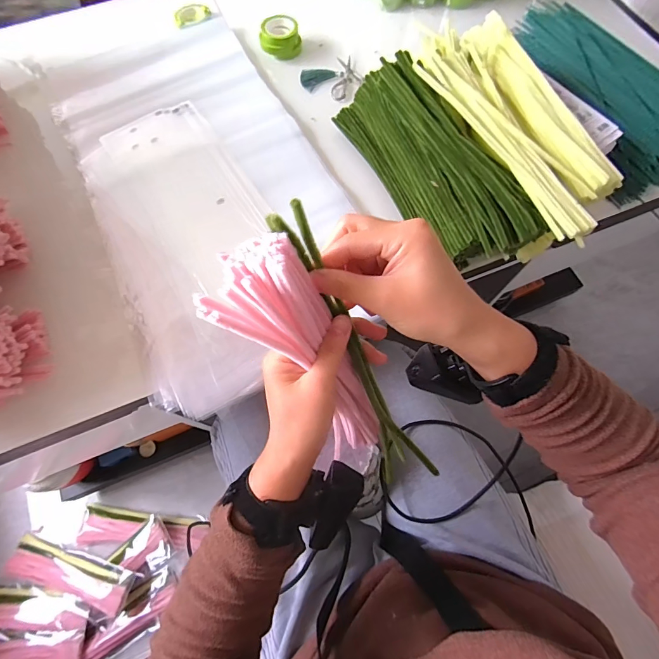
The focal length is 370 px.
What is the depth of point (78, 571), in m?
0.790
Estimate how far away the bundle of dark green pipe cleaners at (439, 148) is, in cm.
49.4
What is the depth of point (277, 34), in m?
0.607
